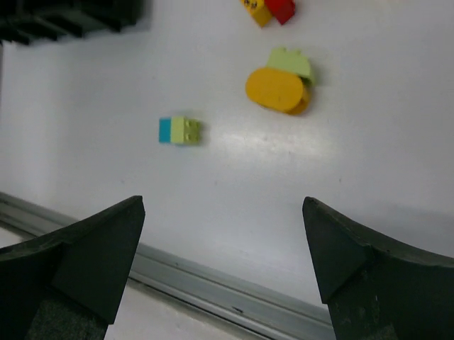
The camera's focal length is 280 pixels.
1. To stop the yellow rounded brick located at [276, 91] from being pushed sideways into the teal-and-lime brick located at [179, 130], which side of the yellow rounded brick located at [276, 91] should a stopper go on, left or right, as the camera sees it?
left
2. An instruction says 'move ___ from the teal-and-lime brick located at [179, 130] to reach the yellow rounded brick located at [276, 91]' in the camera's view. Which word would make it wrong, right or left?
left
